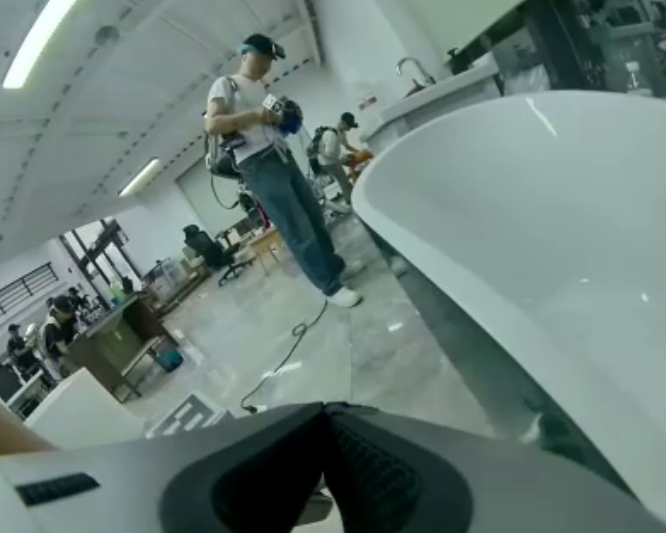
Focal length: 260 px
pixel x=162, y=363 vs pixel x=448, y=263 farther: pixel x=162, y=363
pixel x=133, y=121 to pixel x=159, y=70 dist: 1.01 meters
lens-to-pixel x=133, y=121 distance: 2.88 meters
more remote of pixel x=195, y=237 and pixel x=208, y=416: pixel x=195, y=237
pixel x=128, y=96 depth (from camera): 2.33 meters
